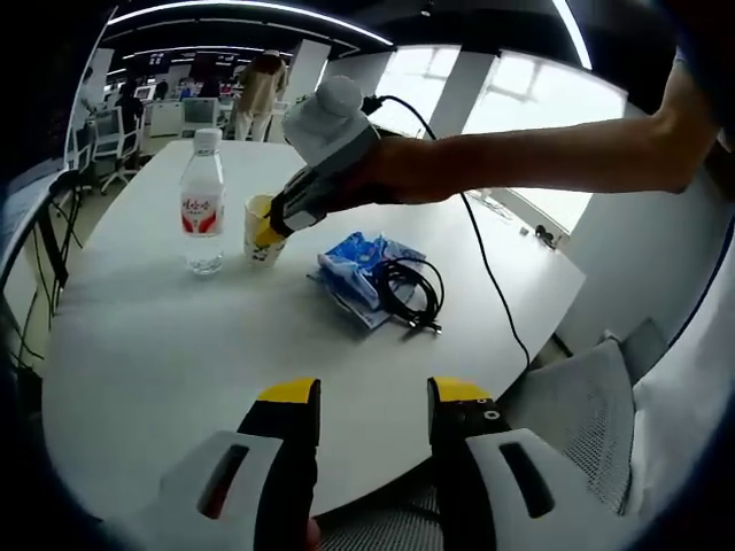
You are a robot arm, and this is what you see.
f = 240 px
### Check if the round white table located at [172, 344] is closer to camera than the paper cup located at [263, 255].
yes

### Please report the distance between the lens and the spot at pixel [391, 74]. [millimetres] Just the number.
3392

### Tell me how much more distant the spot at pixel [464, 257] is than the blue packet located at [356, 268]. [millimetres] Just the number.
274

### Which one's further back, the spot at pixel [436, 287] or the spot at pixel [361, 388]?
spot at pixel [436, 287]

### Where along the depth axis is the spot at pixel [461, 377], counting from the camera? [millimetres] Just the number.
269

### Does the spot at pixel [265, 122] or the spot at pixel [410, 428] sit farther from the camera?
spot at pixel [265, 122]

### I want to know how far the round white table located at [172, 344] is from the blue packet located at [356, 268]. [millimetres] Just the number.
228

